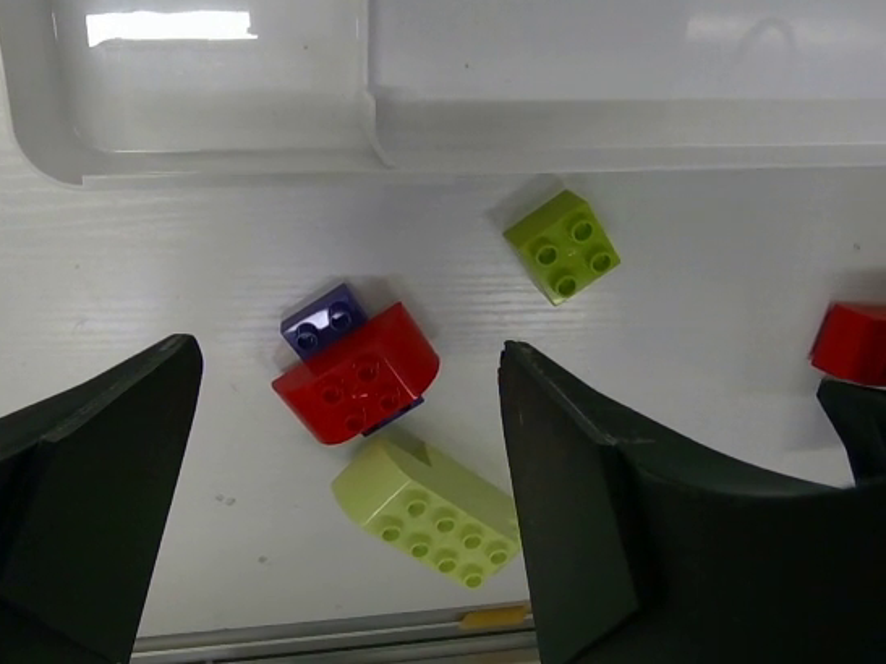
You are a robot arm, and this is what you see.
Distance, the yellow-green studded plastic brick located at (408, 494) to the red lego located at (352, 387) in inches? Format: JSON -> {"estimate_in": 2.0}
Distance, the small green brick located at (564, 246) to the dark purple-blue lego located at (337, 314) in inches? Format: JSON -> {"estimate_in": 3.6}
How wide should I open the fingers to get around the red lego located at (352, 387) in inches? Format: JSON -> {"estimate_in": 1.4}
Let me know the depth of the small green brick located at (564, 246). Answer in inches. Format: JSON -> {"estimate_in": 9.6}
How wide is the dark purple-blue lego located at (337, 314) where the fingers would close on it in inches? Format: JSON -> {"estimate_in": 0.7}
